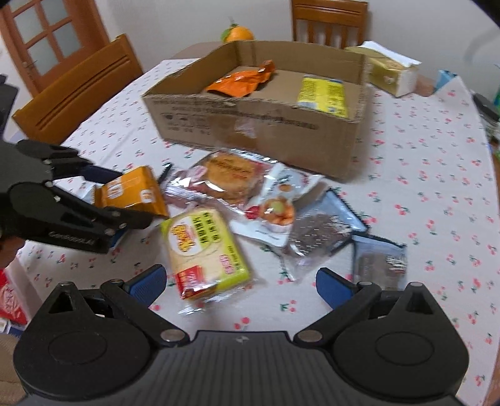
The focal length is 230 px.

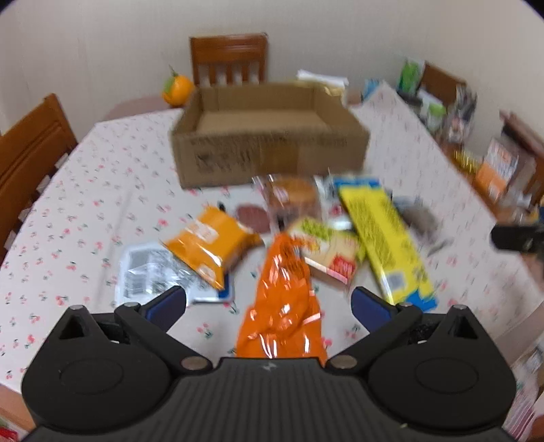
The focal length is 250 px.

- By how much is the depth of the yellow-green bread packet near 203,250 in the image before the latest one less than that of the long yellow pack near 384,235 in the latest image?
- 5.4 cm
